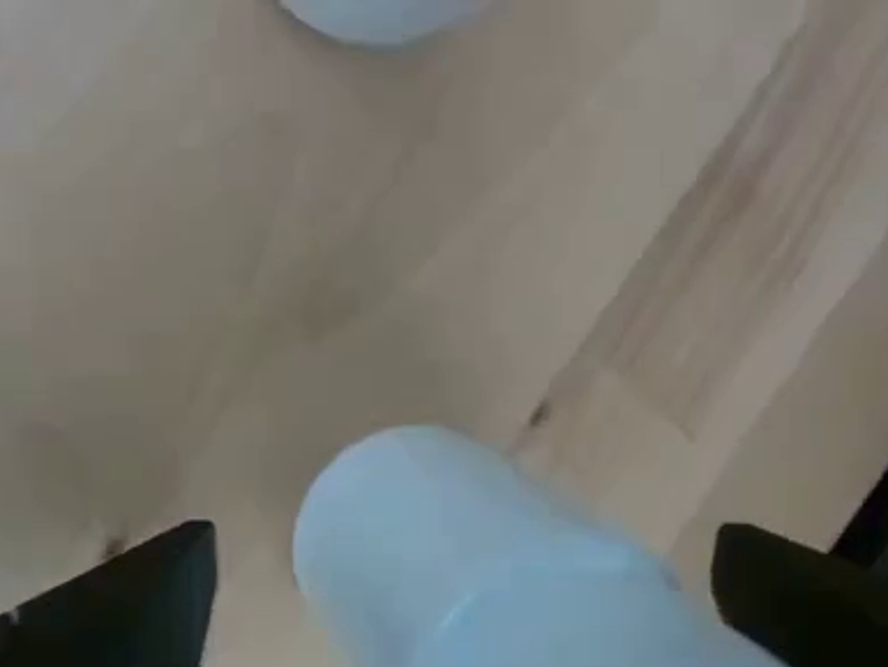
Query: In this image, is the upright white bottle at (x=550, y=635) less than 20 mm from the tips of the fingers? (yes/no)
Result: No.
